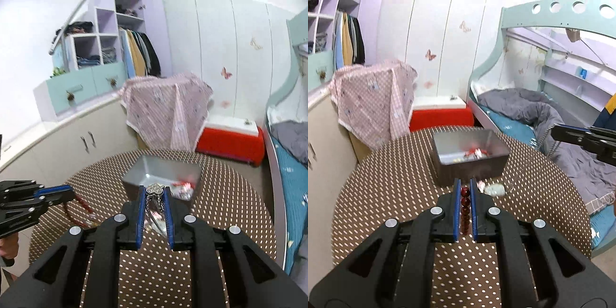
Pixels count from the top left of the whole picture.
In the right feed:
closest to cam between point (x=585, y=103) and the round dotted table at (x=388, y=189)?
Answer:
the round dotted table at (x=388, y=189)
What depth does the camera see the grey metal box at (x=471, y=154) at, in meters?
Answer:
approx. 0.364 meters
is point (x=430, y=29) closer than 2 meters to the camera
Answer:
yes
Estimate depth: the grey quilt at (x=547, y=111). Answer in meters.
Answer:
approx. 0.962 meters
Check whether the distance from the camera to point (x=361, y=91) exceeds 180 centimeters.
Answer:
no
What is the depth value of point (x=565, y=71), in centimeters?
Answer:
approx. 131.9 centimeters
